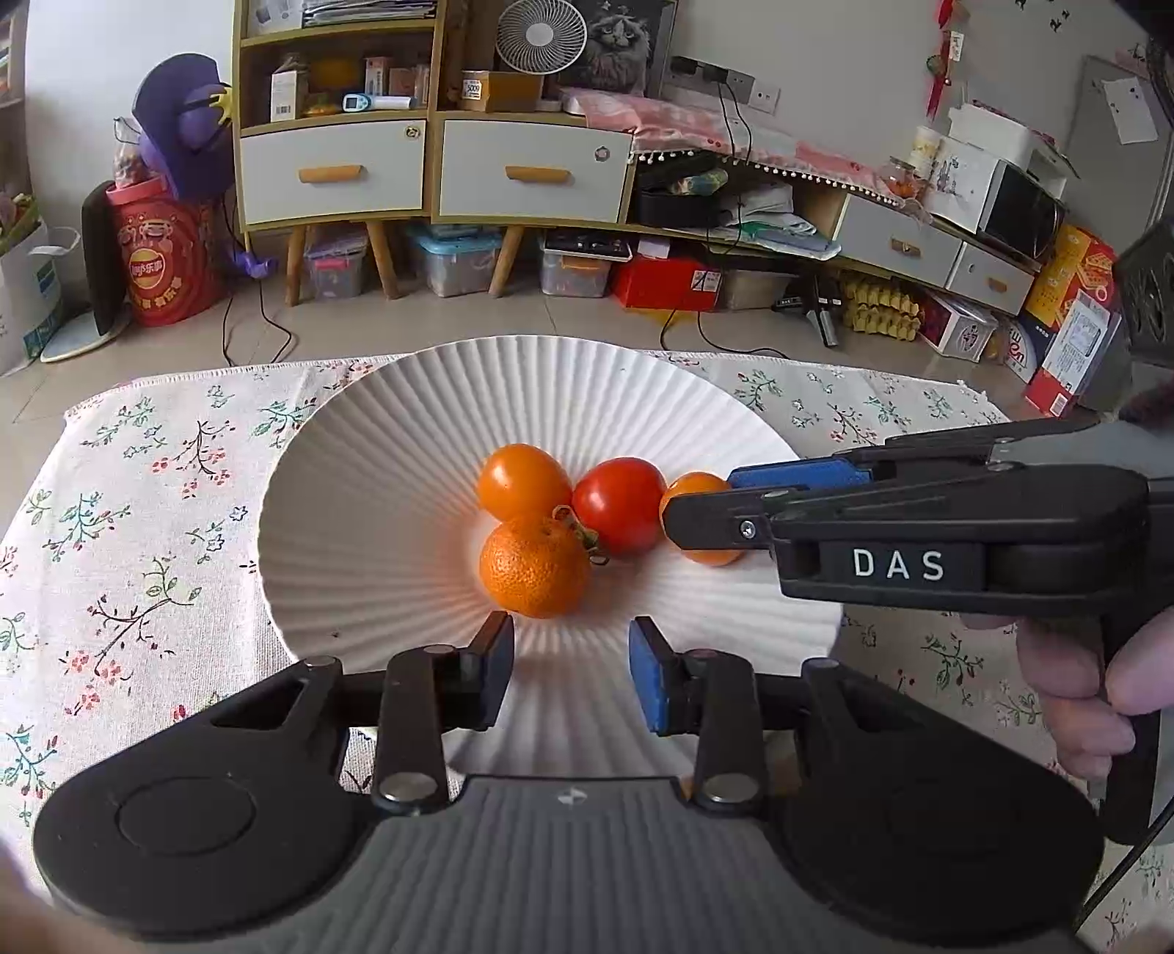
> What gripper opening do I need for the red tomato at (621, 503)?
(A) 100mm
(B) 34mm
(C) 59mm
B
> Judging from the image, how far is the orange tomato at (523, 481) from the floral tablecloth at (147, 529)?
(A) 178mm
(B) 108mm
A
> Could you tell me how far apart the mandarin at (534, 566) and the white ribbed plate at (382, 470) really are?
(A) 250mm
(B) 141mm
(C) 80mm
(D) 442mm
C
